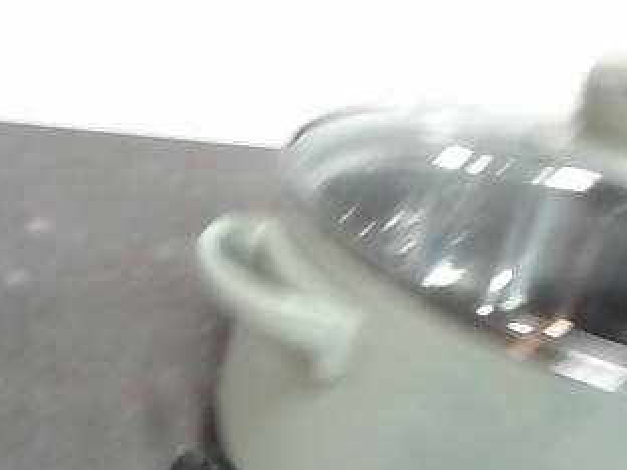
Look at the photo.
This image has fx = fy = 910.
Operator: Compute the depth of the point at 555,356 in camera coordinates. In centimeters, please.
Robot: About 26.0 cm
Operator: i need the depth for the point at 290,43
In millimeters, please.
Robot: About 796 mm
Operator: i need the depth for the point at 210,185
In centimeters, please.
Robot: About 69.9 cm
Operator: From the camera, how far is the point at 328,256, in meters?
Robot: About 0.299 m
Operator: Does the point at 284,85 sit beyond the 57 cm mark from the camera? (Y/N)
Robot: Y
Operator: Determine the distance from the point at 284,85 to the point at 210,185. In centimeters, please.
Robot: About 15.6 cm
